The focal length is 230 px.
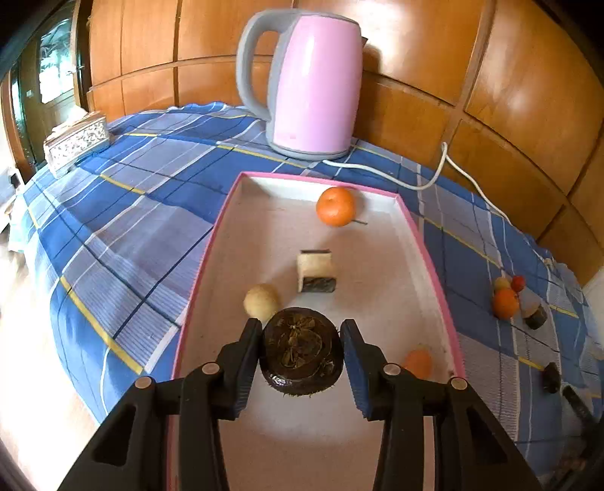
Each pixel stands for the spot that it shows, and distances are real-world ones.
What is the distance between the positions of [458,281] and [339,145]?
0.840 ft

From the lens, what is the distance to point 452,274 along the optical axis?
226mm

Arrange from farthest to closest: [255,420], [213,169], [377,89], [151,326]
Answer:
[377,89]
[213,169]
[151,326]
[255,420]

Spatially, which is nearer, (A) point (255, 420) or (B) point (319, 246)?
(A) point (255, 420)

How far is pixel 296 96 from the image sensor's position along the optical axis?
0.255 meters

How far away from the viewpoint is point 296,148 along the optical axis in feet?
1.027

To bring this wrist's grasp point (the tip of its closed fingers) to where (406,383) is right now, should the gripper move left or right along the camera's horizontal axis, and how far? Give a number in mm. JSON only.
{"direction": "right", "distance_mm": 36}

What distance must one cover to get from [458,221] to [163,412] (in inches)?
15.88

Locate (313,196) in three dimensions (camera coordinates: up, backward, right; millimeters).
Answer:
(73, -249, 14)

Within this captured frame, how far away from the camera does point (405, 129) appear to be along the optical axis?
38.7 centimetres

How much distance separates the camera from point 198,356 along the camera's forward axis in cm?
13.4

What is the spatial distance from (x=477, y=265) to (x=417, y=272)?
0.467 feet

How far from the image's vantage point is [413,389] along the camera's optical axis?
0.062m

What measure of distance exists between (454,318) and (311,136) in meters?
0.294

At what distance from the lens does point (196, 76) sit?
44.6 cm

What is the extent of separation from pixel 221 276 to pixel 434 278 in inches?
6.93

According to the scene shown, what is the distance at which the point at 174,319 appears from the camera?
0.491ft

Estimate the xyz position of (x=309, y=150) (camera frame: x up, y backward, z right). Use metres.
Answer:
(0.165, -0.312, 0.014)

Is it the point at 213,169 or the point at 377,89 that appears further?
the point at 377,89

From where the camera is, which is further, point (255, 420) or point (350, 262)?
point (350, 262)

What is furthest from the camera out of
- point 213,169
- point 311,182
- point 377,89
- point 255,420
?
point 377,89

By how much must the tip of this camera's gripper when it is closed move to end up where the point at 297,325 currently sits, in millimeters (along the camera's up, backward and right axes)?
(6, 27, -1)

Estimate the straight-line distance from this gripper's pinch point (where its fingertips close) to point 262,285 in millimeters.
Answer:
40

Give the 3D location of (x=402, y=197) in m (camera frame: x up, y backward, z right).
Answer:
(0.094, -0.301, 0.148)

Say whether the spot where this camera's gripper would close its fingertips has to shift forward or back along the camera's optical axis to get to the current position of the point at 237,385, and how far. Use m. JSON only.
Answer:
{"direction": "back", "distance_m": 0.063}

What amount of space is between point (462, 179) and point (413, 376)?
489 mm

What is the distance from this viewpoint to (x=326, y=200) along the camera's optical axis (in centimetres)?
21.5
